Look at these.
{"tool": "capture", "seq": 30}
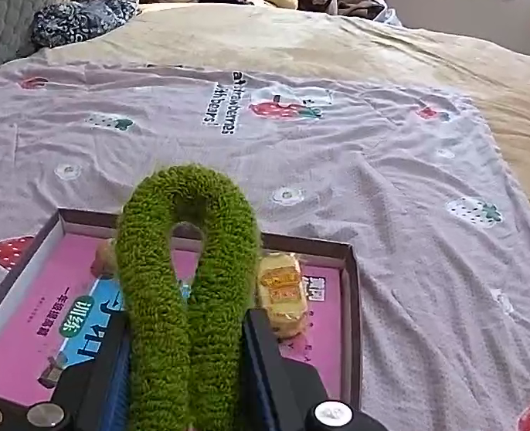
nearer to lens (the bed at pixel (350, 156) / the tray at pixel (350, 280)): the tray
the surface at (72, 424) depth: 3 inches
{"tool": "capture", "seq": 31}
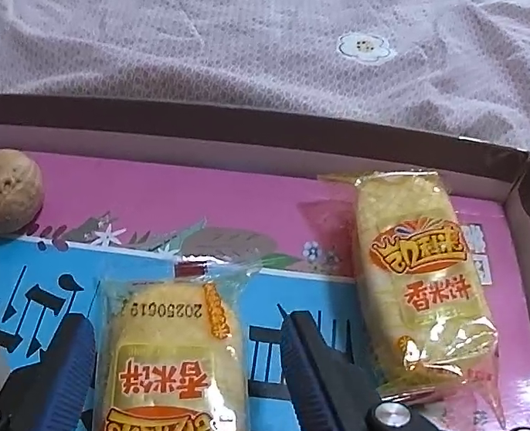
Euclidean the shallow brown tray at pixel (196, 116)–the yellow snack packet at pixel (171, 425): 5 inches
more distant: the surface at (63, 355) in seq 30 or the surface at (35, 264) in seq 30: the surface at (35, 264) in seq 30
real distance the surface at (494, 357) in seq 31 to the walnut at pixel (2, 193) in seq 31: 7 inches
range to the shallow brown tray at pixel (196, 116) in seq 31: 8 inches
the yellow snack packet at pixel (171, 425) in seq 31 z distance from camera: 4 inches
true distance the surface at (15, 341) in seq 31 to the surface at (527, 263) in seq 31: 8 inches
